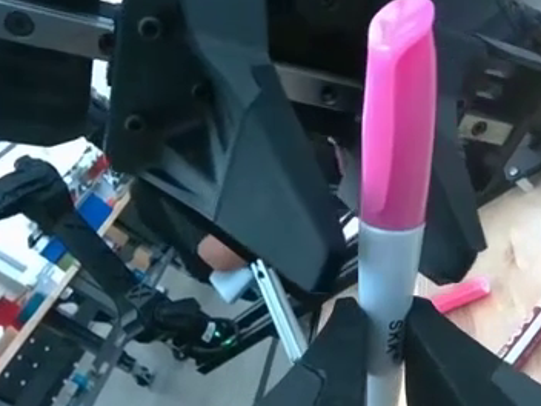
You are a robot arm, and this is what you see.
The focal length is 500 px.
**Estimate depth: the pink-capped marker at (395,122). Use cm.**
7.6 cm

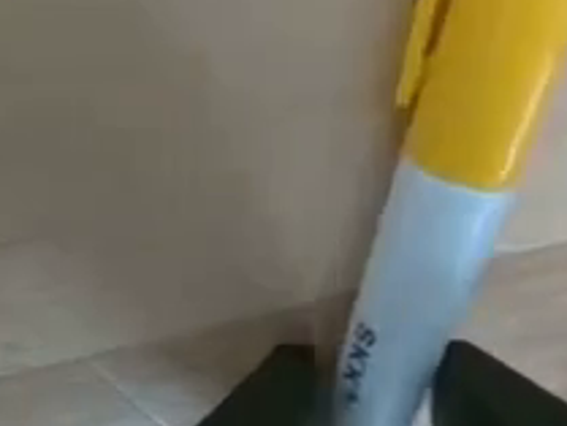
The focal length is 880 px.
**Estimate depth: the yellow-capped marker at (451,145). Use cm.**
7.6 cm

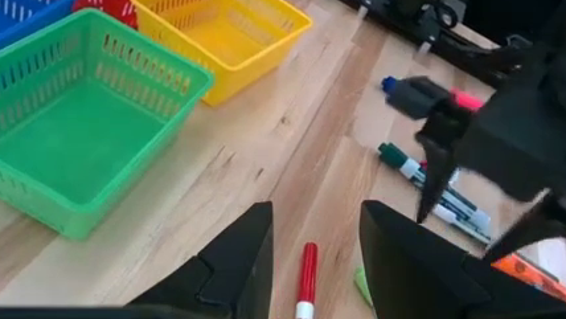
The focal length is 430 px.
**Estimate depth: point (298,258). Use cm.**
31.1 cm

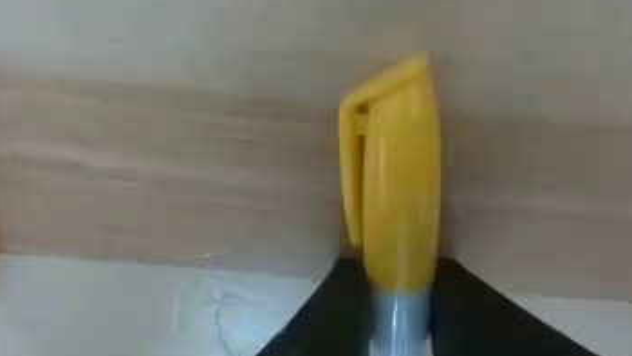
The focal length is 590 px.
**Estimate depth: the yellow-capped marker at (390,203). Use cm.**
9.4 cm

